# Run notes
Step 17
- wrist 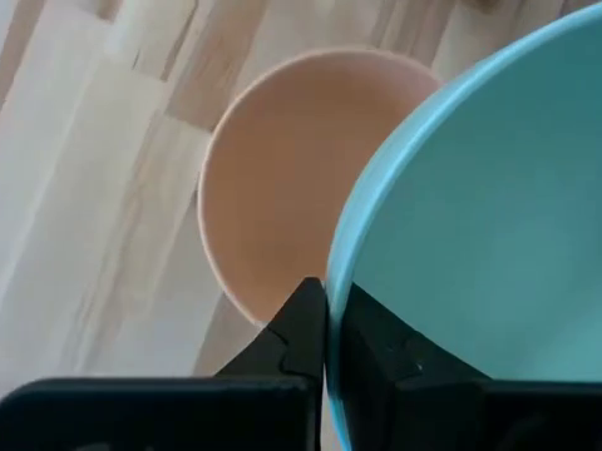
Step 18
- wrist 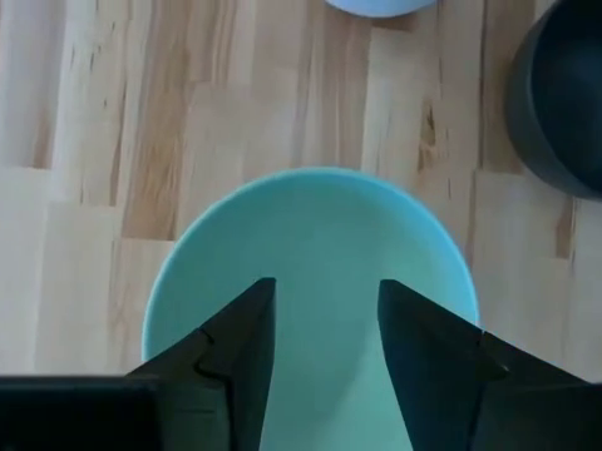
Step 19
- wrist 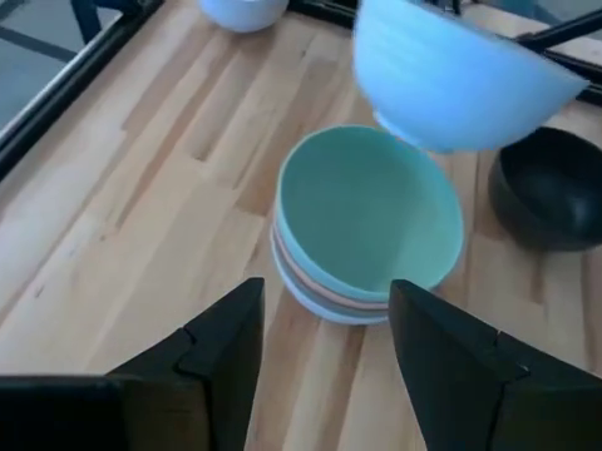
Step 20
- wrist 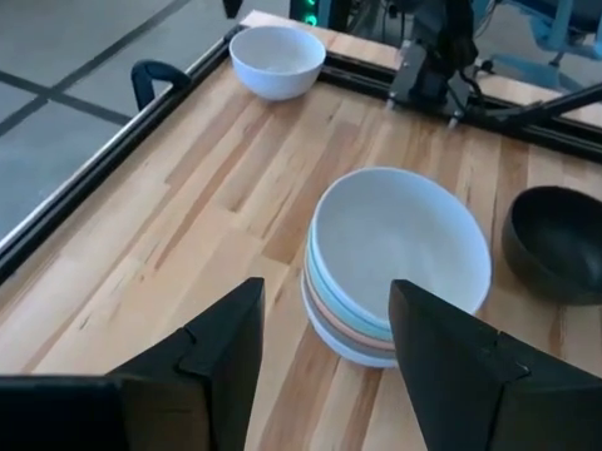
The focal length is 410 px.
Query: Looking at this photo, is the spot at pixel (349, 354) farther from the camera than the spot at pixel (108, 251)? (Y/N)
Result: N
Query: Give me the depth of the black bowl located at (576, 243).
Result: 19.8 inches
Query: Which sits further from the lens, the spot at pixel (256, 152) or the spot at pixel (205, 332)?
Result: the spot at pixel (256, 152)
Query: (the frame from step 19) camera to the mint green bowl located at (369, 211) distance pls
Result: 14.2 inches
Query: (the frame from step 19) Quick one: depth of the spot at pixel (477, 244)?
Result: 18.4 inches
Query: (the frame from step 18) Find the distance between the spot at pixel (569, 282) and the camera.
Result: 13.0 inches
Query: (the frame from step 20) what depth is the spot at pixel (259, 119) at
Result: 25.6 inches
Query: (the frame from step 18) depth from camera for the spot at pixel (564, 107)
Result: 12.5 inches
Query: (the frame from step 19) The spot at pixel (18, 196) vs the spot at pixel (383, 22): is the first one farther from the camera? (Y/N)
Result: Y
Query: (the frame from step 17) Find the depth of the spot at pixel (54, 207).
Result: 10.7 inches
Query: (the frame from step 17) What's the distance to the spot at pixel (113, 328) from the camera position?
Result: 11.1 inches
